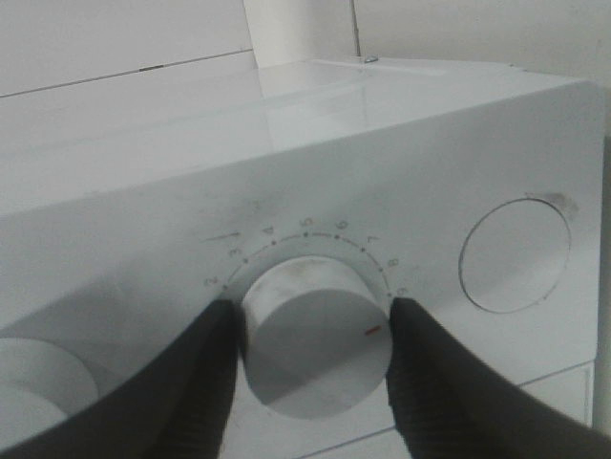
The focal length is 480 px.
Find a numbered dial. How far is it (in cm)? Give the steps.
Pixel: (315, 335)
Edges: (311, 255), (322, 417)
Apparent span = √((322 − 311)² + (417 − 255)²) = 162 px
True span ≈ 3.9 cm
Distance = focal length × true span / apparent span = 480 × 3.9 / 162 = 11.6 cm
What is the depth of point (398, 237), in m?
0.125
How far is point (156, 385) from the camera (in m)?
0.078
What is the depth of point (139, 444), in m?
0.062
